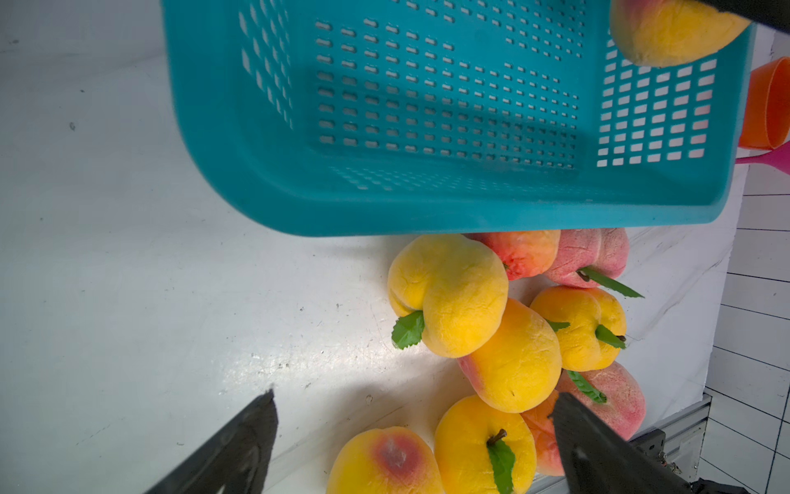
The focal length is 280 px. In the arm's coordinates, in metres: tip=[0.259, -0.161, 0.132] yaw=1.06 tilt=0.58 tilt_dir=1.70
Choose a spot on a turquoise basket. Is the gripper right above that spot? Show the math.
Turquoise basket: pixel (366, 117)
Going straight down, the gripper lands at: (329, 303)
Offset right in the image ≈ 0.028 m
Offset up in the image ≈ 0.119 m
Image right, in the arm's axes = (cos(yaw), sin(yaw)) = (cos(1.06), sin(1.06)) = (0.489, 0.872)
Image up, in the arm's axes = (-sin(yaw), cos(yaw)) = (-0.872, 0.489)
Move = offset right · image right + offset up · image up = 0.028 · (0.489, 0.872) + 0.119 · (-0.872, 0.489) = (-0.090, 0.083) m
Goal = tip + move = (0.259, -0.161) + (-0.090, 0.083) = (0.169, -0.078) m
Length of the move = √((-0.090)² + 0.083²) = 0.122 m
Lined up (within 0.02 m)? 0.122 ≥ 0.02, so no
